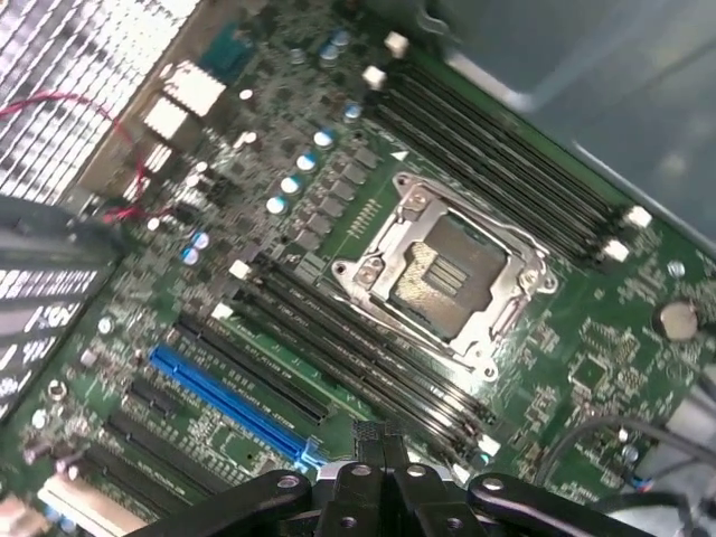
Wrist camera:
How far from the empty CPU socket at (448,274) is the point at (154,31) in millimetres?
Just about 172 mm.
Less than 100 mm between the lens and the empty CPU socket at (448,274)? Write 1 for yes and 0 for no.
0
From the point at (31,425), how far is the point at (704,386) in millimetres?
I get 366 mm.
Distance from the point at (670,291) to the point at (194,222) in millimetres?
They're about 257 mm apart.
